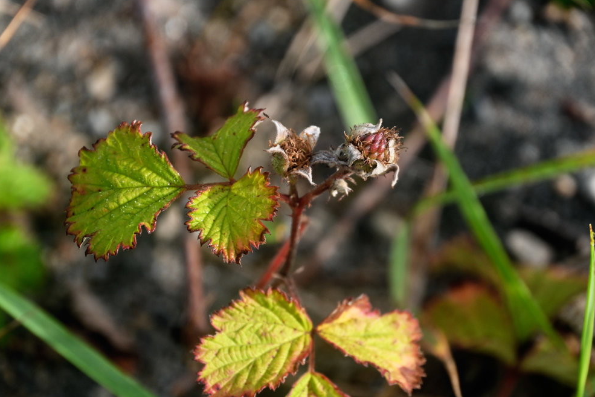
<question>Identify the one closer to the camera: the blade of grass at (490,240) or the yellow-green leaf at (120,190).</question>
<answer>The yellow-green leaf</answer>
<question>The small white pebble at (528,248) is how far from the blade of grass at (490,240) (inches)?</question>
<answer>1.7 inches</answer>
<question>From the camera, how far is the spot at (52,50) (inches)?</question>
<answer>12.0 inches</answer>
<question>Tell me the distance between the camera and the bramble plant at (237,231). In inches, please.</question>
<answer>6.8 inches</answer>
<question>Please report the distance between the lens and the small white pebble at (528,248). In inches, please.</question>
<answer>10.9 inches</answer>
